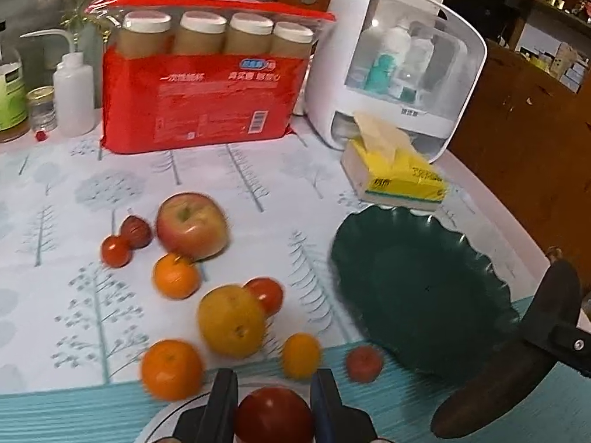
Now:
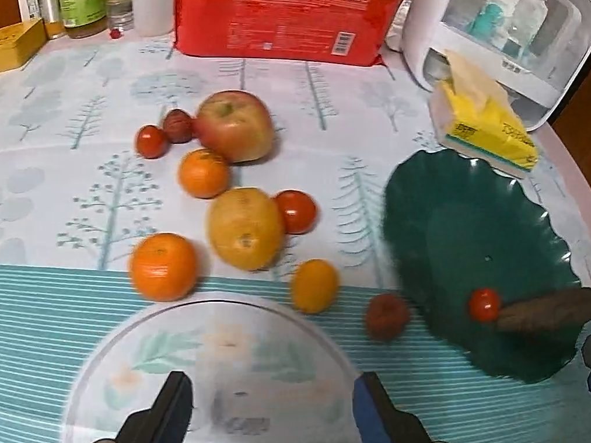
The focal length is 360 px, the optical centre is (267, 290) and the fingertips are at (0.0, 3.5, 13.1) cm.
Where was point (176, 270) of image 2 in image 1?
[186, 370]
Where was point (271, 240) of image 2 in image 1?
[259, 327]
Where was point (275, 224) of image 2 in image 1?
[261, 312]
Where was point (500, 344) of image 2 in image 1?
[456, 359]
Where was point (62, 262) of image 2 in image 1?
[65, 383]
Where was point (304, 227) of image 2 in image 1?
[276, 308]
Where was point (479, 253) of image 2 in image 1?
[418, 287]
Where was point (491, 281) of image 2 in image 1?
[434, 308]
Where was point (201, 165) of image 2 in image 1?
[176, 270]
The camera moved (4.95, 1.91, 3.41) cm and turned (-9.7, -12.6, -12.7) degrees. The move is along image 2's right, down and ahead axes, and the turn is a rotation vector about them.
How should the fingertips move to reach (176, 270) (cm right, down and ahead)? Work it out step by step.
Match in image 1: (186, 370)
Lens distortion: small
Without the rotation = (186, 370) rotated by (9.7, 12.6, 12.7) degrees = (259, 297)
Parallax in x = 259 - 176 = 83 px
Pixels from centre = 259 - 267 = -8 px
Depth = (focal length * move right - pixels from centre * move ahead) / parallax = (360 * 4.95 - (-8) * 3.41) / 83 = (1782 - (-27.28)) / 83 = 1809.28 / 83 = 21.8 cm
Right of the camera ~ -5.7 cm
Down from the camera ~ -1.3 cm
Offset = (right, down, depth) - fingertips = (-5.7, -1.3, 21.8) - (0.0, 3.5, 13.1) = (-5.7, -4.8, 8.7) cm
Is that point where the fingertips would close? no
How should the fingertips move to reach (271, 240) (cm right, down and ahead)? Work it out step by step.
Match in image 1: (259, 327)
Lens distortion: small
Without the rotation = (259, 327) rotated by (9.7, 12.6, 12.7) degrees = (337, 272)
Parallax in x = 337 - 271 = 66 px
Pixels from centre = 337 - 267 = 70 px
Depth = (focal length * move right - pixels from centre * move ahead) / parallax = (360 * 4.95 - 70 * 3.41) / 66 = (1782 - 238.7) / 66 = 1543.3 / 66 = 23.4 cm
Right of the camera = (x - centre x) * depth / focal length = (271 - 267) * 23.4 / 360 = 0.3 cm
Down from the camera = (y - centre y) * depth / focal length = (240 - 290) * 23.4 / 360 = -3.2 cm
Offset = (right, down, depth) - fingertips = (0.3, -3.2, 23.4) - (0.0, 3.5, 13.1) = (0.3, -6.7, 10.3) cm
Is that point where the fingertips would close? no
